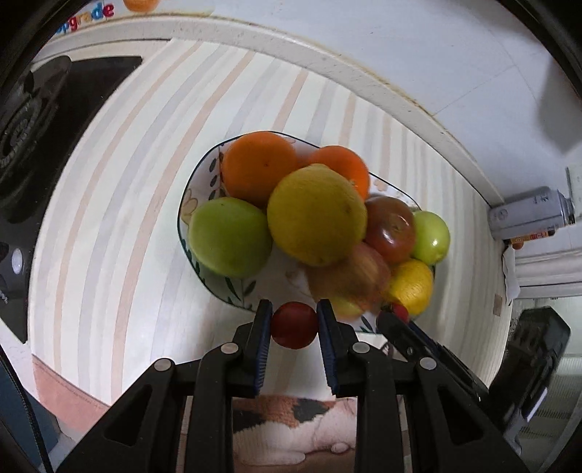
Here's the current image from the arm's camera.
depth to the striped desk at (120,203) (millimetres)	159
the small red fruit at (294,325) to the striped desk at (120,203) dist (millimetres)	188
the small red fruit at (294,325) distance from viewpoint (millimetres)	103
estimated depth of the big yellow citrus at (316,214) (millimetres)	114
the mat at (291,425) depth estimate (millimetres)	182
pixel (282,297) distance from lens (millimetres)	189
